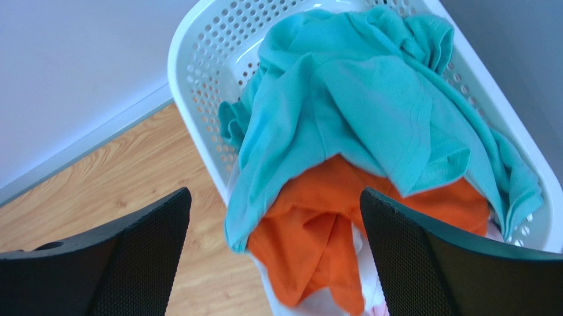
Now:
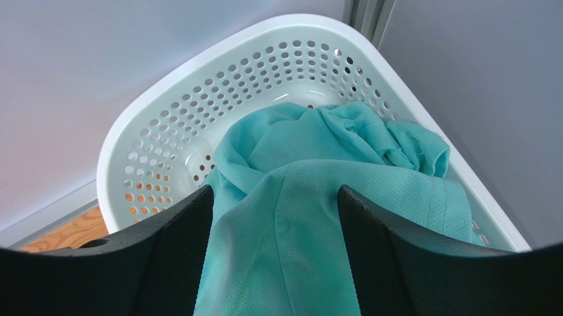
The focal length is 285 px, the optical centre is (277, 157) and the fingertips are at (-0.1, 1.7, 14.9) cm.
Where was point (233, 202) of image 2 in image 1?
[275, 79]
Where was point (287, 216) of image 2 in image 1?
[319, 84]
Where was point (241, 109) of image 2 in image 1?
[278, 20]
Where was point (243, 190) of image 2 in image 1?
[284, 69]
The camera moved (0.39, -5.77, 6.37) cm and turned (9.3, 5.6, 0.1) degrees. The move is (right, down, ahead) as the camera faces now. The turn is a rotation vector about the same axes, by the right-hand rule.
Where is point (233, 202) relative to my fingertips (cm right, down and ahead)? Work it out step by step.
Same point in image 1: (275, 79)
Lens distortion: small
Without the rotation = (275, 79) rotated by (-9.3, -5.6, -0.1) degrees = (247, 127)
Parallax in y = 127 − 202 = -75 px
Pixels from centre = 127 − 157 = -30 px
Depth = (focal length × move down − pixels from centre × move ahead) / parallax = (285 × (-5.77) − (-30) × 6.37) / (-75) = (-1644.45 − (-191.1)) / (-75) = -1453.35 / (-75) = 19.4 cm
Right of the camera = (x − centre x) × depth / focal length = (233 − 277) × 19.4 / 285 = -3.0 cm
Down from the camera = (y − centre y) × depth / focal length = (202 − 157) × 19.4 / 285 = 3.1 cm
From the fingertips = (right, down, depth) − fingertips = (-3.0, 3.1, 19.4) − (-0.1, 1.7, 14.9) = (-2.9, 1.4, 4.5) cm
Is that point where the fingertips would close? no
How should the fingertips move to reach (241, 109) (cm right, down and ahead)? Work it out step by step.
Same point in image 1: (278, 20)
Lens distortion: small
Without the rotation = (278, 20) rotated by (-9.3, -5.6, -0.1) degrees = (251, 73)
Parallax in y = 73 − 109 = -36 px
Pixels from centre = 73 − 157 = -84 px
Depth = (focal length × move down − pixels from centre × move ahead) / parallax = (285 × (-5.77) − (-84) × 6.37) / (-36) = (-1644.45 − (-535.08)) / (-36) = -1109.37 / (-36) = 30.8 cm
Right of the camera = (x − centre x) × depth / focal length = (241 − 277) × 30.8 / 285 = -3.9 cm
Down from the camera = (y − centre y) × depth / focal length = (109 − 157) × 30.8 / 285 = -5.2 cm
From the fingertips = (right, down, depth) − fingertips = (-3.9, -5.2, 30.8) − (-0.1, 1.7, 14.9) = (-3.8, -6.9, 15.9) cm
Is that point where the fingertips would close? no
